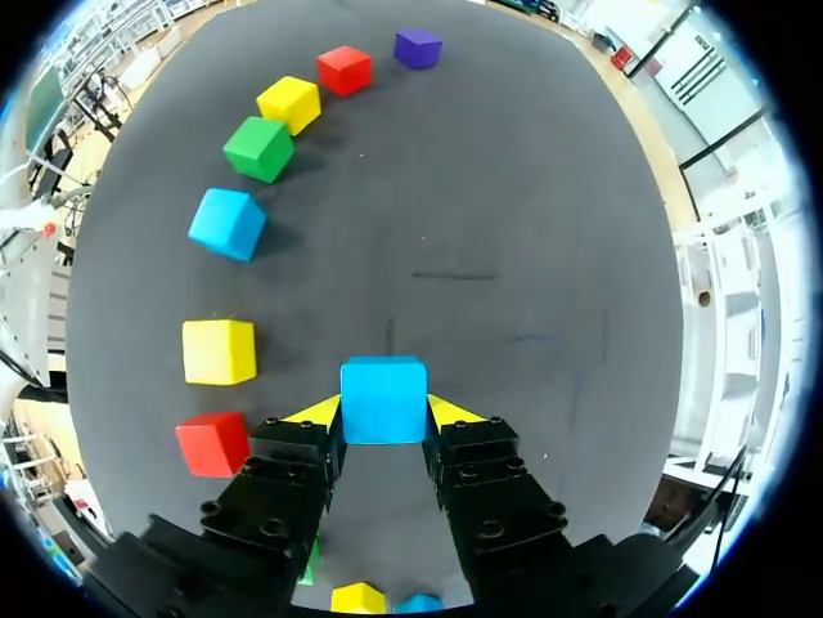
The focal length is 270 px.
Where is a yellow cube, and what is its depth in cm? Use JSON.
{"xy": [219, 346], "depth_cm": 10.6}
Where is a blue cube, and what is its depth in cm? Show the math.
Pixel: (383, 389)
Edge pixels: (341, 400), (426, 400)
Size in the image = 426 − 341 = 85 px
Physical size ≈ 2.8 cm
Depth = focal length × physical size ÷ size in the image = 270 × 2.8 ÷ 85 = 8.9 cm
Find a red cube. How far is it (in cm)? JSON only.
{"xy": [341, 80], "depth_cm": 14.8}
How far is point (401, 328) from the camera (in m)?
0.144
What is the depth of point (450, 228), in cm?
15.4
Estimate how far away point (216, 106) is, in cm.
15.5
